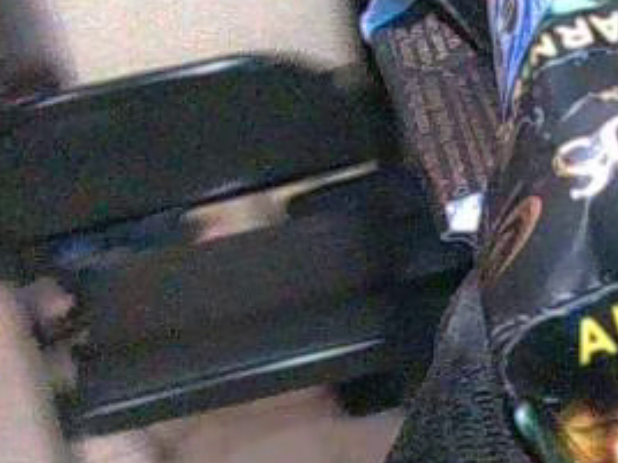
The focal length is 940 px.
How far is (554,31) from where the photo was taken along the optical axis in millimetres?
82

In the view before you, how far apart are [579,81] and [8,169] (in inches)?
34.75

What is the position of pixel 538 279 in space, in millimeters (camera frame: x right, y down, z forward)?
(16, 3, 64)

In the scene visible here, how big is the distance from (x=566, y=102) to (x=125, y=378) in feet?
3.09

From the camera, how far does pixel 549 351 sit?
0.06 metres

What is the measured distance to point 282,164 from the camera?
3.058 ft

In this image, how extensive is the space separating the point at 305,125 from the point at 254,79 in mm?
65

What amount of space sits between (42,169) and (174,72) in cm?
14.9

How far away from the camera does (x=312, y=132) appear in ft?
3.01

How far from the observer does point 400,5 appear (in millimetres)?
141

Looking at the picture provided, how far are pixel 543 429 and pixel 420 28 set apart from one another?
0.09 m

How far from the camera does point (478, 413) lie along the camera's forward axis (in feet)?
0.22

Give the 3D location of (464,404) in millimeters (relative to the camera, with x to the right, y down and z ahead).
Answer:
(11, 13, 67)

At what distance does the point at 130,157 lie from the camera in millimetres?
912

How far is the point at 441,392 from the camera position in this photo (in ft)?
0.24

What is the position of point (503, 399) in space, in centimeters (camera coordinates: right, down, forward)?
(1.4, 1.2, 6.6)

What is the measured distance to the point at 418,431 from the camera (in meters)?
0.07

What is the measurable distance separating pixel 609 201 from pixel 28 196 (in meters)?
0.90
